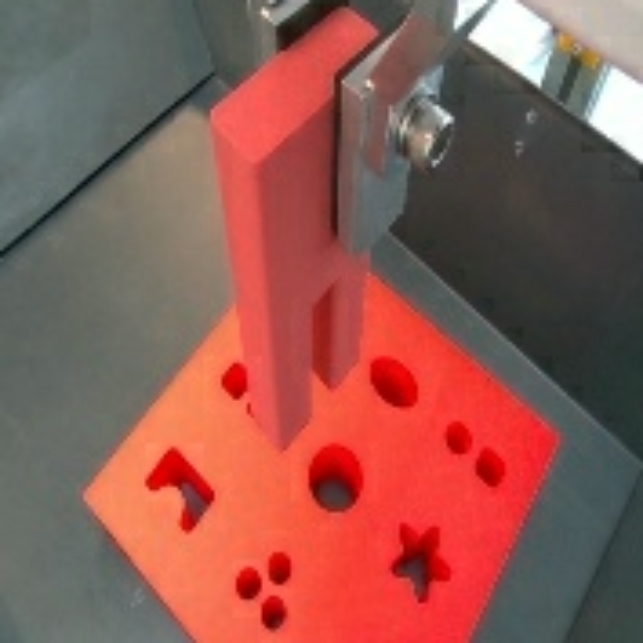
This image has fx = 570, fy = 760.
Not the pixel distance, the real one: how far is the point at (x=503, y=641) from the board at (x=474, y=546)? (Unit: millimeters) Roughly is fine. Answer: 66 millimetres.
Not the pixel distance, the real one: how far is the point at (x=256, y=546) from the point at (x=441, y=205)? (Unit: millimeters) Roughly is fine. Answer: 259 millimetres.
Not the pixel distance, the real one: how far is the point at (x=604, y=604) from the point at (x=30, y=470)? (Unit: millimeters) Roughly is fine. Answer: 416 millimetres.
Not the pixel distance, the real one: how far is the point at (x=383, y=183) from the point at (x=154, y=1)? (Unit: millimeters) Roughly is fine. Answer: 511 millimetres.
